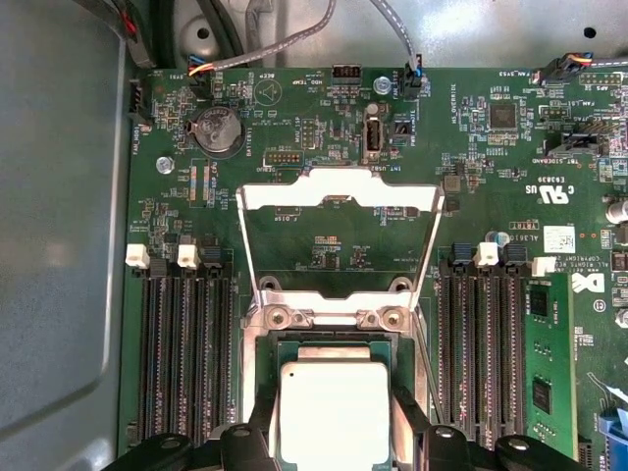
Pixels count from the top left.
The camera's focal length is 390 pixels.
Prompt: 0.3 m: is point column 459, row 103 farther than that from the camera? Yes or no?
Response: No

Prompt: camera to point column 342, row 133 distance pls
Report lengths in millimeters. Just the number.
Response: 168

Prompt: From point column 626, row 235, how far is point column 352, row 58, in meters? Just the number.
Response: 0.143

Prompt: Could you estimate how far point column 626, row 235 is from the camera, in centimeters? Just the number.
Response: 16.1

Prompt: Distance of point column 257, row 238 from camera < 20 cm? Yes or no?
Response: Yes

